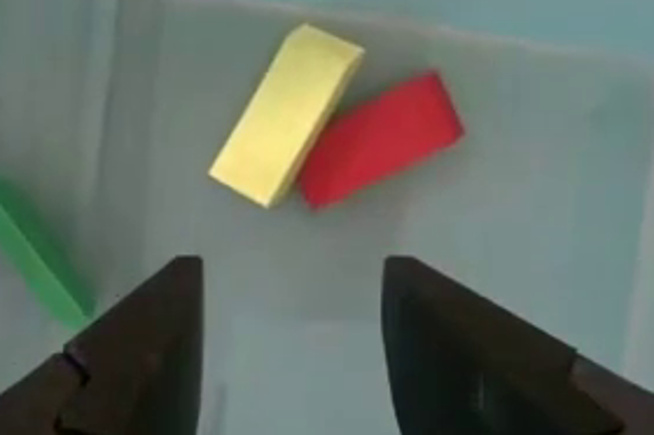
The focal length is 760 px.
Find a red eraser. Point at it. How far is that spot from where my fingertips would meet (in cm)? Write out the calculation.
Where the fingertips would meet: at (306, 296), depth ≈ 11.0 cm
Red eraser: at (377, 136), depth ≈ 21.3 cm
Forward = object depth − fingertip depth = 21.3 − 11.0 = 10.3 cm
Right of the fingertips ≈ 2.9 cm
Down from the fingertips ≈ -2.7 cm
Distance = √(forward² + right² + down²) = √(10.3² + 2.9² + (-2.7)²) = 11.0 cm
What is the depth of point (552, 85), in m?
0.224
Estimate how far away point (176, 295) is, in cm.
9.0
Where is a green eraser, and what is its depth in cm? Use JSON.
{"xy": [24, 244], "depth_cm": 19.1}
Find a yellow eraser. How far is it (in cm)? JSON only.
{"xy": [286, 113], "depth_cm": 20.3}
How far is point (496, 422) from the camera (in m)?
0.072
